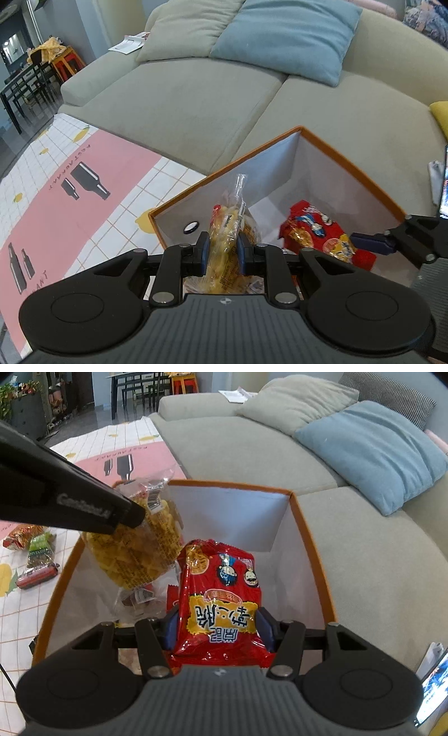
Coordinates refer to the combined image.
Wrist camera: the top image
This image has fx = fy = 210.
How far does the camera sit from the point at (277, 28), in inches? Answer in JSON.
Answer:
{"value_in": 18.9}
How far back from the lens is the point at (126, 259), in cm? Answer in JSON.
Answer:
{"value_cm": 8.5}
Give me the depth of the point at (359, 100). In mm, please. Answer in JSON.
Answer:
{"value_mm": 431}
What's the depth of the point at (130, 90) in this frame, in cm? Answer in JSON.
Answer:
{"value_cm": 61.3}
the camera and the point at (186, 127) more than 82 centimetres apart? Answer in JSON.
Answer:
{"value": false}
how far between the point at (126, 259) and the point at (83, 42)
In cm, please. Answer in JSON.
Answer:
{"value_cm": 264.6}
